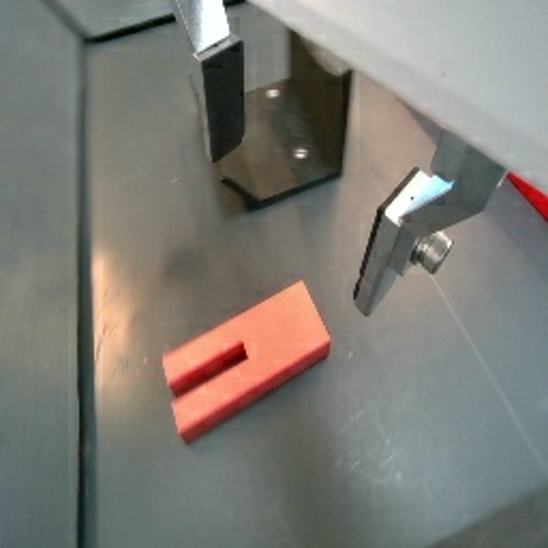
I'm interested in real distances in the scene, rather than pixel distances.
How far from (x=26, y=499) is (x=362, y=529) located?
0.175m

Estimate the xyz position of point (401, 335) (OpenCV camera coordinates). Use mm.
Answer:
(90, 30, 226)

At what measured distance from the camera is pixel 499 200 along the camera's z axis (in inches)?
10.76

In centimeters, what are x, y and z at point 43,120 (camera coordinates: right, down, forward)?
(-21.0, -11.0, 31.2)

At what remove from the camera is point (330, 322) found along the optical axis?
23.4 cm

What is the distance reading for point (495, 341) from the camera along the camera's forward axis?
21.9cm

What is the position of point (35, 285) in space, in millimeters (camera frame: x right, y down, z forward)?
(-159, 5, 227)

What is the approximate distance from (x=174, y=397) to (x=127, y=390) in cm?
3.3

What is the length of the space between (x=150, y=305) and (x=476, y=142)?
0.228 m

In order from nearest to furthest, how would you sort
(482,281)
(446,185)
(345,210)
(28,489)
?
(446,185) → (28,489) → (482,281) → (345,210)

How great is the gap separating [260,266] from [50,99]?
259 millimetres

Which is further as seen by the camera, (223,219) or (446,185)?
(223,219)

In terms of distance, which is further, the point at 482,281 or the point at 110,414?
the point at 482,281

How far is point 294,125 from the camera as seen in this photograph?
0.320 m

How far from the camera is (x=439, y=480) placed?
0.186 metres

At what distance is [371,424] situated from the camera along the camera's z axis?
0.201 metres

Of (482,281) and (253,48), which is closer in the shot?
(482,281)

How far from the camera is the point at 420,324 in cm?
22.8

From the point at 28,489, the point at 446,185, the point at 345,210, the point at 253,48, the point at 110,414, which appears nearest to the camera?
the point at 446,185

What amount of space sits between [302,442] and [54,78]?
1.237 feet

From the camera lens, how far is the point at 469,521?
17.6 cm

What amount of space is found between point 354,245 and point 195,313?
0.127 metres

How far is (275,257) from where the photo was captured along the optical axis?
261 millimetres
